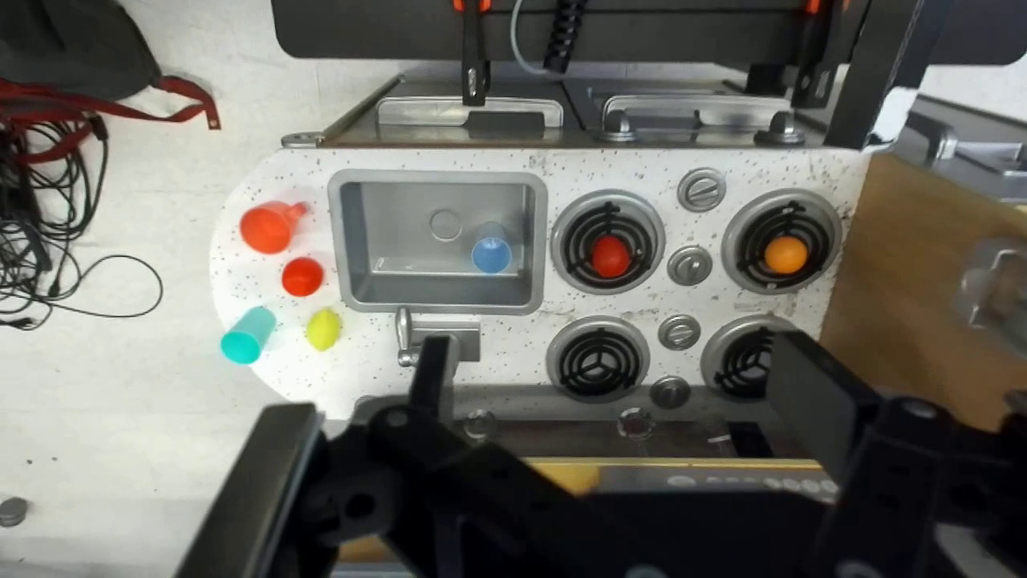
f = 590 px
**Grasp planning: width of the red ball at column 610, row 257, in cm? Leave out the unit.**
4.5

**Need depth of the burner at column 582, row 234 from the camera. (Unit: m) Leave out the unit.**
0.678

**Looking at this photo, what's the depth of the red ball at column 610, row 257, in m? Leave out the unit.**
0.667

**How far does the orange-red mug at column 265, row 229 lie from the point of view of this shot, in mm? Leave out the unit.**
646

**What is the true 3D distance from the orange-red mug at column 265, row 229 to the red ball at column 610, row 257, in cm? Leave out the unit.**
38.4

